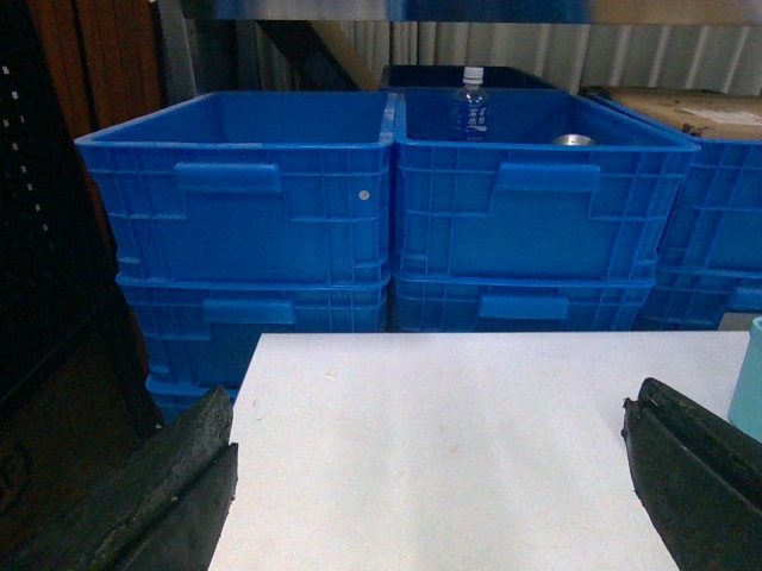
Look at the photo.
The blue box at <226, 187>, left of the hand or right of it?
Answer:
Left
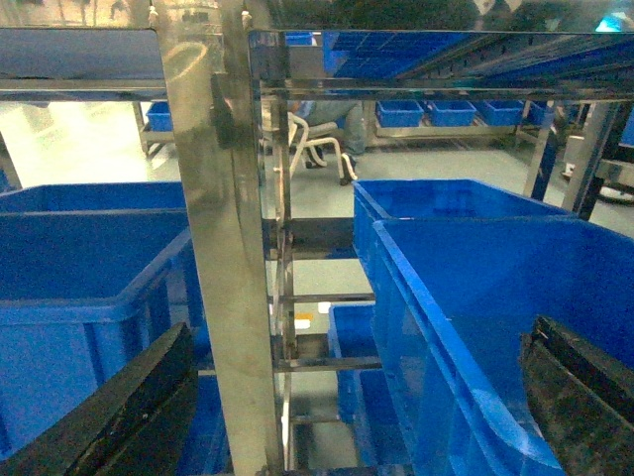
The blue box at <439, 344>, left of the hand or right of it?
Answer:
Right
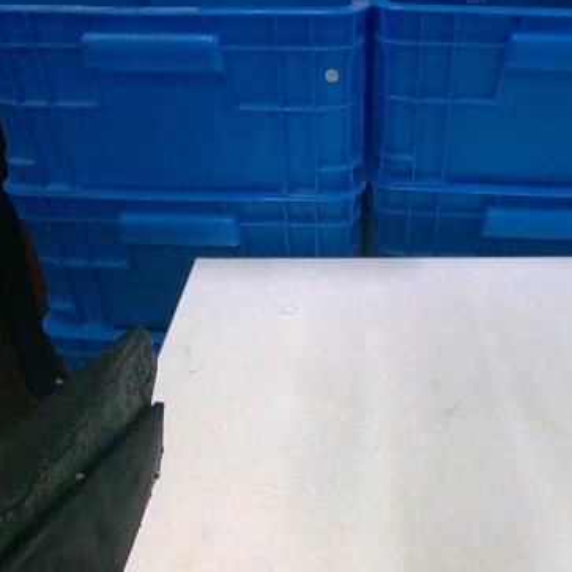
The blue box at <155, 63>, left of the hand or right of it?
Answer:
Left
